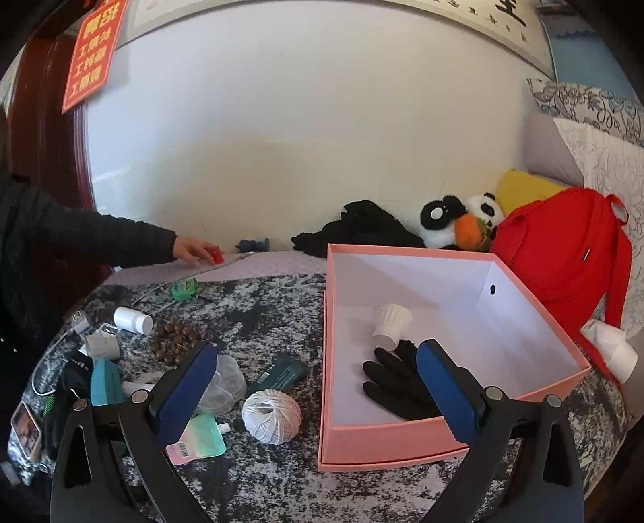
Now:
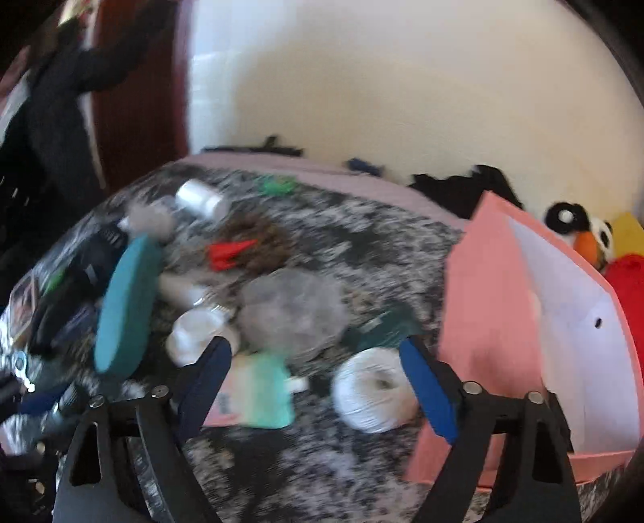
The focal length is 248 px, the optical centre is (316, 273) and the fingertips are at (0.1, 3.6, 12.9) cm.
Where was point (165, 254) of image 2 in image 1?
[120, 368]
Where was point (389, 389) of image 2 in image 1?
[269, 413]
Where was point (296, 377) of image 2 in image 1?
[224, 423]
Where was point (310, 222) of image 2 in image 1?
[212, 314]
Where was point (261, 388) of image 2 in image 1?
[203, 435]
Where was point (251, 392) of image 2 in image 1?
[198, 439]
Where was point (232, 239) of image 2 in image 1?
[162, 345]
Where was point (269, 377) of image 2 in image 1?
[207, 428]
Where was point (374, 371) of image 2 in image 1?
[257, 404]
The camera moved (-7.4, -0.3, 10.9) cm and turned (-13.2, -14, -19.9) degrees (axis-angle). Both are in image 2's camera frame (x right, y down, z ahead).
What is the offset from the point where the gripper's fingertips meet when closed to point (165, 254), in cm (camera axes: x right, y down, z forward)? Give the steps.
Match in image 1: (120, 368)
Lens distortion: too large to triangulate
Estimated depth ≈ 26.8 cm
Right of the camera ≈ -18.8 cm
Down from the camera ≈ -2.3 cm
From the fingertips = (right, down, depth) − fingertips = (-18.8, -2.3, 26.8) − (0.1, 3.6, 12.9) = (-18.9, -5.9, 13.9) cm
Would the fingertips close on that exact spot? no
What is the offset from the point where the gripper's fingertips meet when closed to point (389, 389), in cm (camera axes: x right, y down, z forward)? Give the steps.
Match in image 1: (269, 413)
Lens distortion: too large to triangulate
Estimated depth ≈ 14.3 cm
Right of the camera ≈ 4.7 cm
Down from the camera ≈ 7.5 cm
From the fingertips = (right, down, depth) − fingertips = (4.7, 7.5, 14.3) − (0.1, 3.6, 12.9) = (4.6, 3.9, 1.4) cm
Would the fingertips close on that exact spot? no
